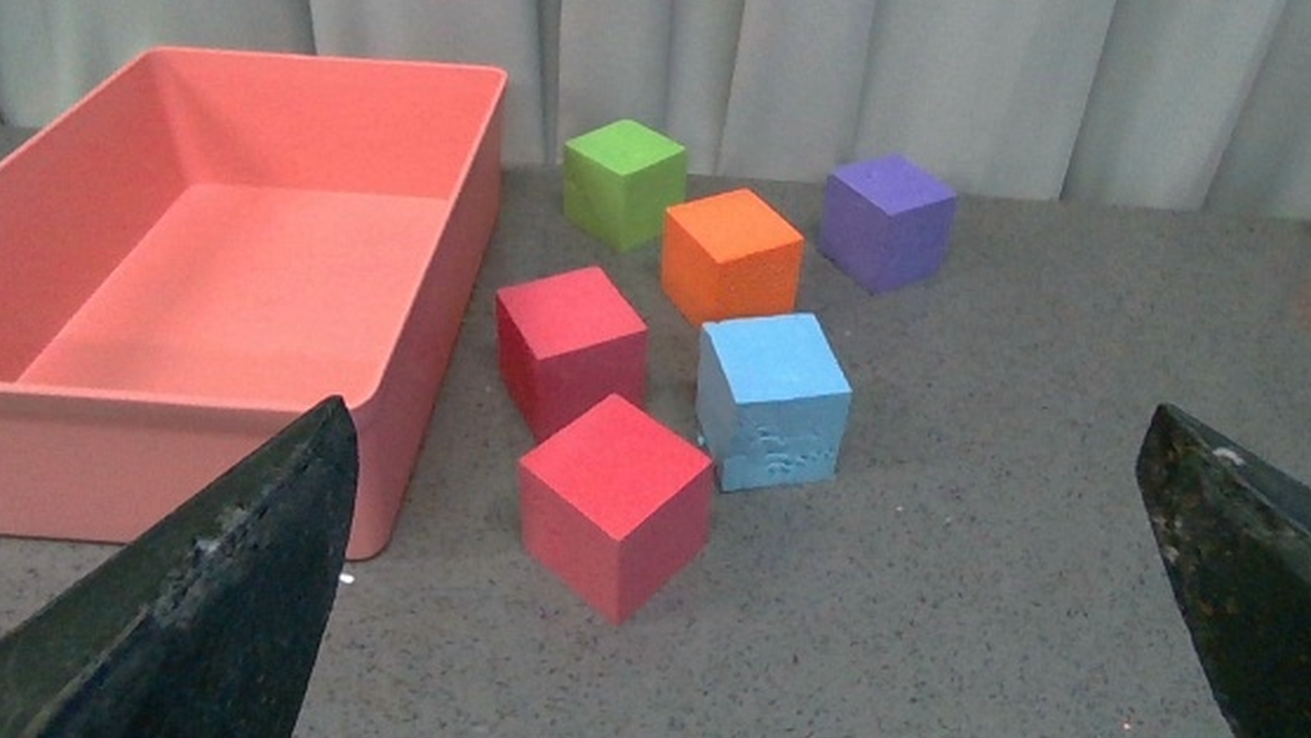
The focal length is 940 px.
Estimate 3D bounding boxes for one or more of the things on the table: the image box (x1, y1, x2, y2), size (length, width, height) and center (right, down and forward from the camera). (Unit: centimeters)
pink cube: [519, 395, 712, 625]; [6.2, 6.0, 5.9]; [-1.7, 6.4, 41.6] cm

